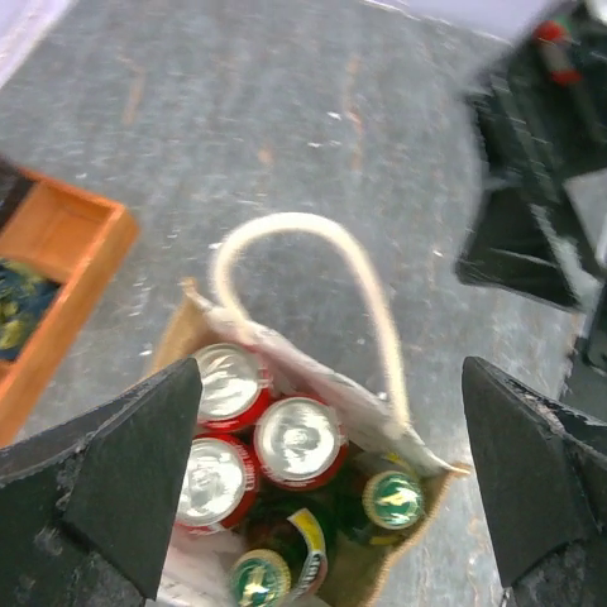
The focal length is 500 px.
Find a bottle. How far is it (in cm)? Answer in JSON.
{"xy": [381, 498], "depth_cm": 25.6}
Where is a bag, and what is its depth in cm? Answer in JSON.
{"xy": [377, 424], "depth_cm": 32.6}
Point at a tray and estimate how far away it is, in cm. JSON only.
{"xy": [73, 234], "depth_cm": 50.6}
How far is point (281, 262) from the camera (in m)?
0.50
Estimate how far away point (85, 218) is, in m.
0.51
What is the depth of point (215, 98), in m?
0.58
